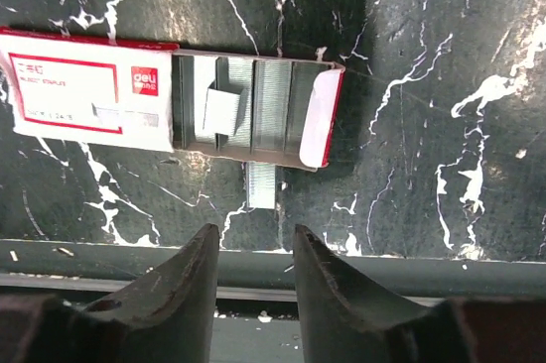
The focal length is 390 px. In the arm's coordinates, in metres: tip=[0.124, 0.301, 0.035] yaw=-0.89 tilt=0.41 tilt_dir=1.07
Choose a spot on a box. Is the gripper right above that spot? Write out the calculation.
Box: pixel (131, 93)
Going straight down, the gripper lands at: (267, 202)
Error right in the image: about -0.048 m
Error up in the image: about 0.050 m
Image right, in the arm's axes = (cos(yaw), sin(yaw)) = (cos(-0.89), sin(-0.89)) = (0.629, -0.777)
Image up, in the arm's axes = (-sin(yaw), cos(yaw)) = (0.777, 0.629)
Move = error right * image right + error up * image up = -0.048 * (0.629, -0.777) + 0.050 * (0.777, 0.629) = (0.009, 0.069) m
Goal = tip + move = (0.124, 0.301) + (0.009, 0.069) = (0.133, 0.370) m
Distance to move = sqrt(0.009^2 + 0.069^2) = 0.070 m
Lined up (within 0.02 m)? 0.070 >= 0.02, so no
